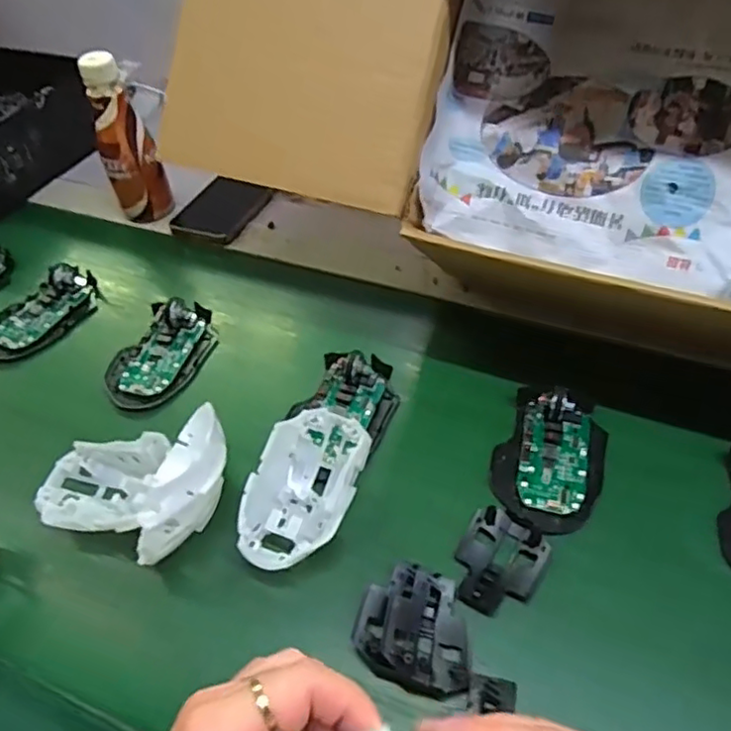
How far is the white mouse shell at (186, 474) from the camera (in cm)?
41.1
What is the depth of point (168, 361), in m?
0.517
